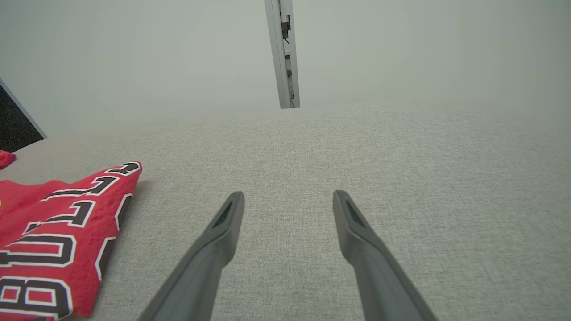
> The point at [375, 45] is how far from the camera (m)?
Approximately 0.593 m.
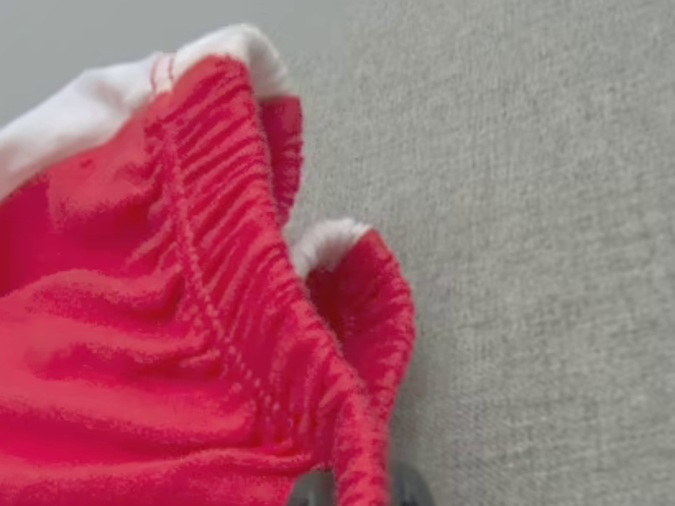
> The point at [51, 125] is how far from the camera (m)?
Approximately 0.151 m.
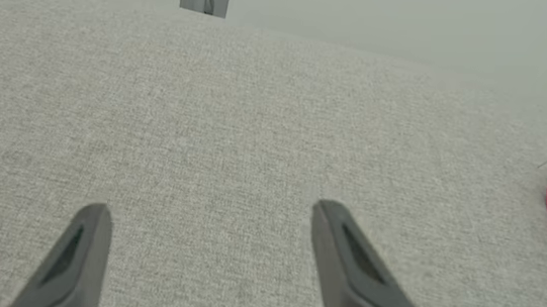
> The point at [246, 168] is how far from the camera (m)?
Approximately 0.232 m.
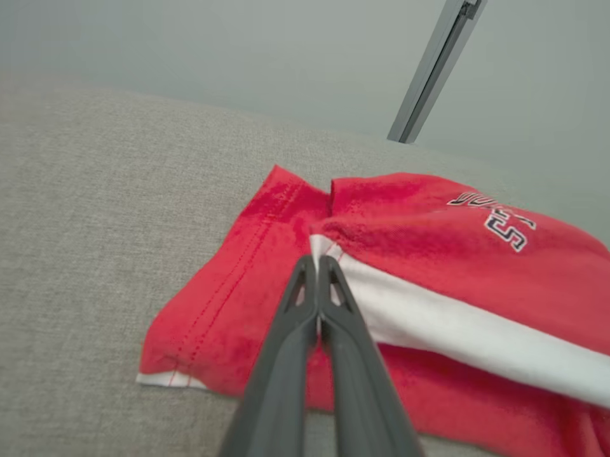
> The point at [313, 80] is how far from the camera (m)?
Approximately 0.546 m.
